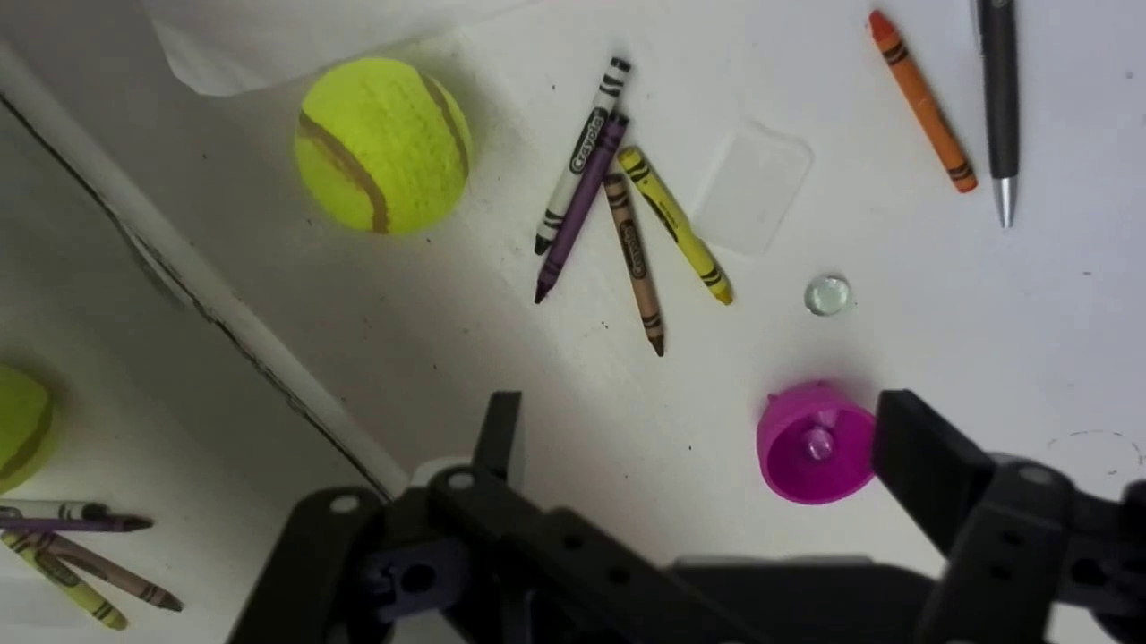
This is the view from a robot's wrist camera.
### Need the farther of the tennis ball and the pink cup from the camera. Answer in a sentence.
In this photo, of the tennis ball and the pink cup, the more distant one is the pink cup.

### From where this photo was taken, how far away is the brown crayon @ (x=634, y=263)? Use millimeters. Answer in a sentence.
From the lens, the brown crayon @ (x=634, y=263) is about 289mm away.

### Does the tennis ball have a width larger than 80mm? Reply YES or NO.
NO

